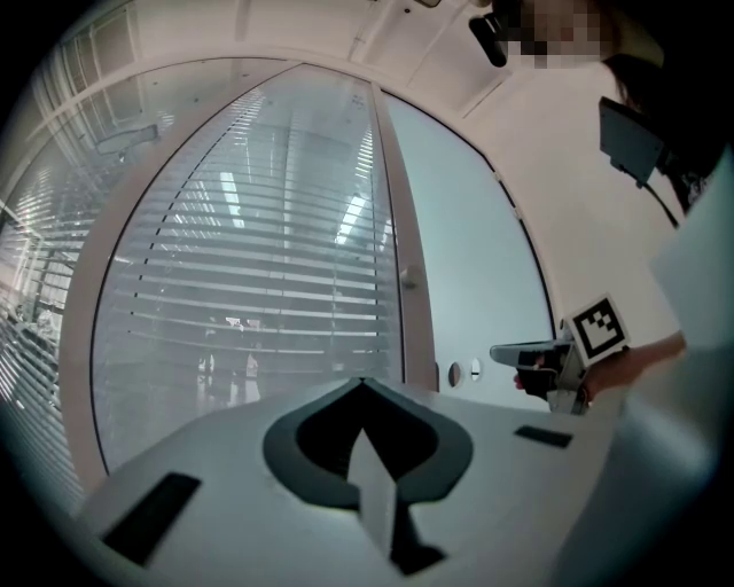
From where the picture was taken, the spot at 323,173 is about 27 centimetres away.
The spot at 506,201 has a depth from the camera of 84 centimetres.
From the viewpoint of this photo, the spot at 322,184 is 27 centimetres away.
Along the camera's viewing axis, the spot at 318,139 is 30 centimetres out.
The spot at 281,204 lies at a distance from the spot at 323,173 of about 11 centimetres.
By my estimate, the spot at 299,235 is 23 centimetres from the camera.
The segment joining the spot at 299,235 and the spot at 322,184 has a length of 12 centimetres.
The spot at 249,175 appears at a camera distance of 22 centimetres.
